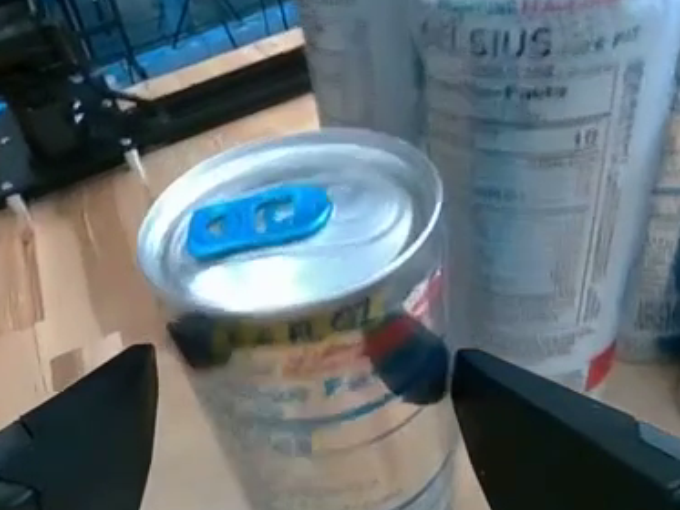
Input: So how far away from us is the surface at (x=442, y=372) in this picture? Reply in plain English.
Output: Estimated at 4.2 in.
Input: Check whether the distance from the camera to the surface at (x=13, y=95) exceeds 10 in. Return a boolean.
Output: True
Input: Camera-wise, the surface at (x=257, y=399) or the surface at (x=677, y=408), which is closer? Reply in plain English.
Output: The surface at (x=257, y=399) is nearer.
